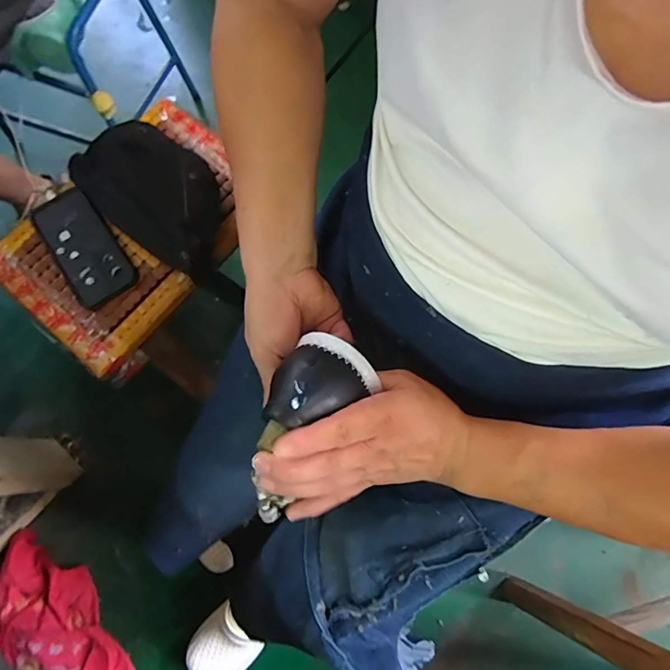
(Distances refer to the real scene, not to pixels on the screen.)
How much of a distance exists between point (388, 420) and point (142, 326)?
38.8cm

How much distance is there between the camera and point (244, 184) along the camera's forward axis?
1.150 feet

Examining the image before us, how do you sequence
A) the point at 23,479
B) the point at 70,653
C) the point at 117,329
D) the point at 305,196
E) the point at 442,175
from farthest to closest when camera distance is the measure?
1. the point at 70,653
2. the point at 23,479
3. the point at 117,329
4. the point at 305,196
5. the point at 442,175

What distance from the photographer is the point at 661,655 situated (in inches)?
22.72

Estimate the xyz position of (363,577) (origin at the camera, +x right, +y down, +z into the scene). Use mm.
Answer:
(27, 227, 410)

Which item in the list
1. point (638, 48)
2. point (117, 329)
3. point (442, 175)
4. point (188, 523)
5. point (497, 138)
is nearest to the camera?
point (638, 48)

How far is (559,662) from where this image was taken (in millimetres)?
894

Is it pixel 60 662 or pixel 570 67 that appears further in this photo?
pixel 60 662

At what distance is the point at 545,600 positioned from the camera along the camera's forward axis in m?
0.78

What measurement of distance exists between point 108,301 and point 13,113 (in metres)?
0.88

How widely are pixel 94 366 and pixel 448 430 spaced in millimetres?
447

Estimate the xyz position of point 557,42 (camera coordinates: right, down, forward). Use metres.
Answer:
(0.096, -0.126, 0.189)

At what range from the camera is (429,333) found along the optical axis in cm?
34.5

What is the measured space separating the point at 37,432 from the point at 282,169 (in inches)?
36.96

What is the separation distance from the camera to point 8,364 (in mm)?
1050

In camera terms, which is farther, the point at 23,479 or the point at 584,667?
the point at 584,667

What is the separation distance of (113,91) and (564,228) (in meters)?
1.41

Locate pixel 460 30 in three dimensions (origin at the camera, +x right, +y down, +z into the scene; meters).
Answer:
(0.059, -0.142, 0.205)

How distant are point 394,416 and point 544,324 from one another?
11.8 cm

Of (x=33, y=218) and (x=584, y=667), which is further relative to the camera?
(x=584, y=667)

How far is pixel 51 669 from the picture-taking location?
828 mm

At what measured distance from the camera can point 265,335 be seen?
34.8cm

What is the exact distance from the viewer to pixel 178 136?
64.3cm
